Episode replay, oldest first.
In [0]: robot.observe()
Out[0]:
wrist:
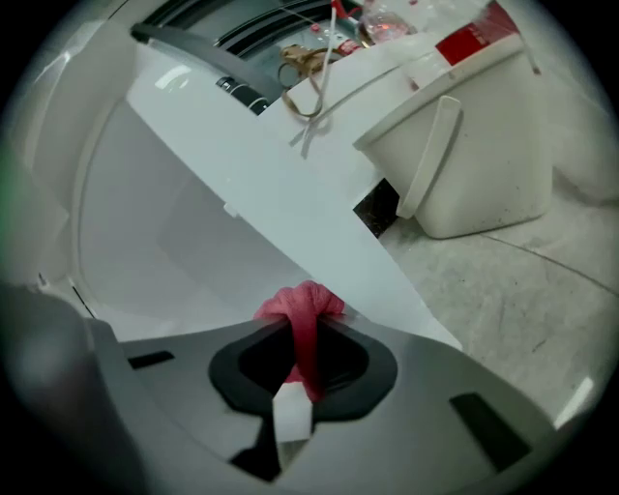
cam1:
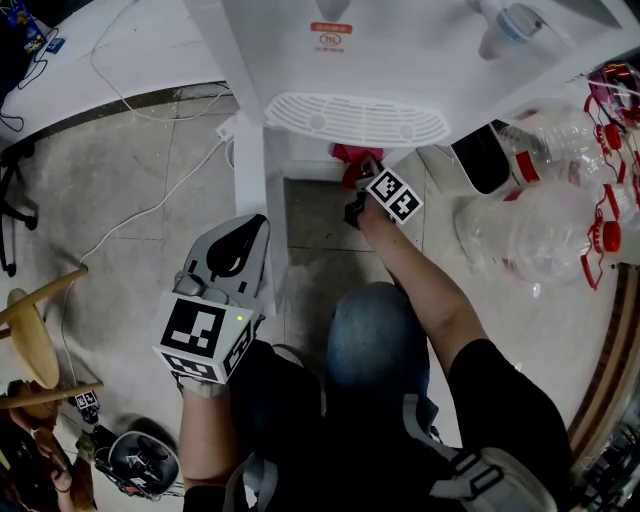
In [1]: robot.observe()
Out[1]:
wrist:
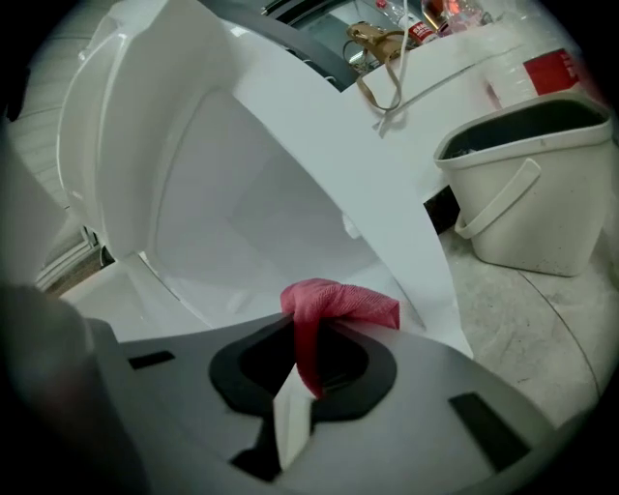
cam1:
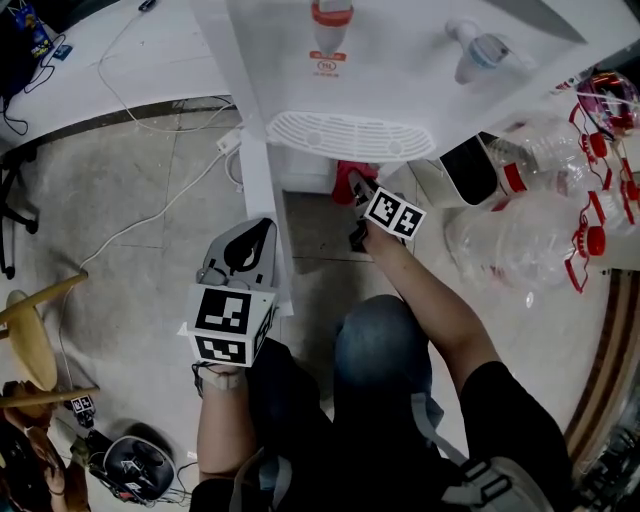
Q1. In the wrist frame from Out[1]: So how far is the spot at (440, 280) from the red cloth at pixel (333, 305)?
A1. Estimated: 0.083 meters.

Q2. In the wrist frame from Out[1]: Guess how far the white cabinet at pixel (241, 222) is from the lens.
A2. The white cabinet at pixel (241, 222) sits about 0.276 meters away.

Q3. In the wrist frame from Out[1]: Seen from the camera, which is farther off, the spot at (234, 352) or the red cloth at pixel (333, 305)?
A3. The red cloth at pixel (333, 305) is the more distant one.

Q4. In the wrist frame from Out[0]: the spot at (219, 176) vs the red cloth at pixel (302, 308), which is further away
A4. It's the red cloth at pixel (302, 308).

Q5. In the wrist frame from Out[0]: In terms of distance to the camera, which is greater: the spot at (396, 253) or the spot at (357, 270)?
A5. The farther one is the spot at (396, 253).

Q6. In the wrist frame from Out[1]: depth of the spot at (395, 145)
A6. About 0.246 meters from the camera.

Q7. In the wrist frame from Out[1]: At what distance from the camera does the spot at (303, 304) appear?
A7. Somewhere near 0.094 meters.

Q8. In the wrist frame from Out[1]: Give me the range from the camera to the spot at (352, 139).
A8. About 0.061 meters from the camera.

